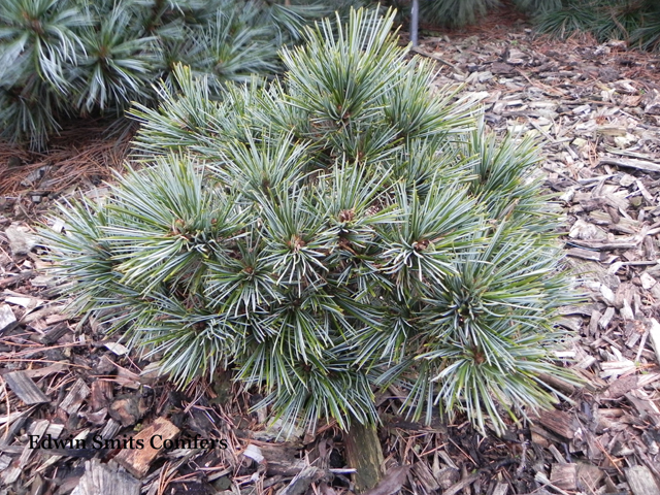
object width the pinus koraiensis 'chitjen' at (330, 241) (millimeters)	400
distant one of the large wood chip at (149, 449), the pinus koraiensis 'chitjen' at (330, 241)	large wood chip
